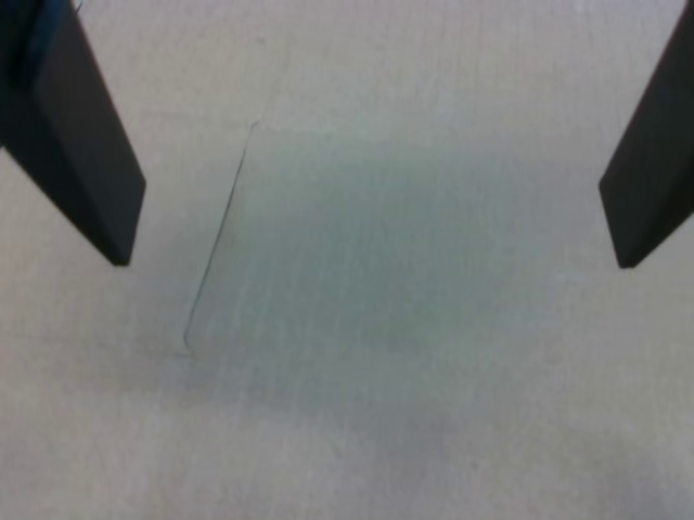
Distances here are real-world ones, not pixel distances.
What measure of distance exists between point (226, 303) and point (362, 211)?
4.8cm

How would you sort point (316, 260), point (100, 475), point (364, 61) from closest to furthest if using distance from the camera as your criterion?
1. point (100, 475)
2. point (316, 260)
3. point (364, 61)

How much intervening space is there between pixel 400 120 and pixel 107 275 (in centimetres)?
10.1

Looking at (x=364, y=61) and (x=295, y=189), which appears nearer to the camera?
(x=295, y=189)

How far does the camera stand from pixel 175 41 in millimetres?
235

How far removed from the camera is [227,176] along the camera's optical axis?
200 mm

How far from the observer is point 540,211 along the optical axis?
0.640 ft

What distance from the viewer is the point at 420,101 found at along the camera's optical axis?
0.22 m

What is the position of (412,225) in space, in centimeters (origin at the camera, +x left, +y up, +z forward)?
(-1.8, 0.9, 19.1)

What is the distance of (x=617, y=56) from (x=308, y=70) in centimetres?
10.8

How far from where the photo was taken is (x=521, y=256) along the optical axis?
0.610 ft

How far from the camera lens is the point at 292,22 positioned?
0.24 m

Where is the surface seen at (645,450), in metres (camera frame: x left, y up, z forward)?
(-0.068, -0.044, 0.156)

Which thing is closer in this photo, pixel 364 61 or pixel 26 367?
pixel 26 367

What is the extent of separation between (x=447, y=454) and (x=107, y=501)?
7.6 cm

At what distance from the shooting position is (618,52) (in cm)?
23.7

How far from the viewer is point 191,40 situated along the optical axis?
236mm

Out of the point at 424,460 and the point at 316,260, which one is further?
the point at 316,260

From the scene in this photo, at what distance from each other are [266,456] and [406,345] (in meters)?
0.04

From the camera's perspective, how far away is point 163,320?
172 millimetres

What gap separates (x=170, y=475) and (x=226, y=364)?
1.12 inches

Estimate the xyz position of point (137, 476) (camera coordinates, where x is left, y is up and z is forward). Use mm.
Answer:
(47, -48, 150)

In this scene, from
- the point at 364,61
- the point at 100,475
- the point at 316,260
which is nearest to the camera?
the point at 100,475
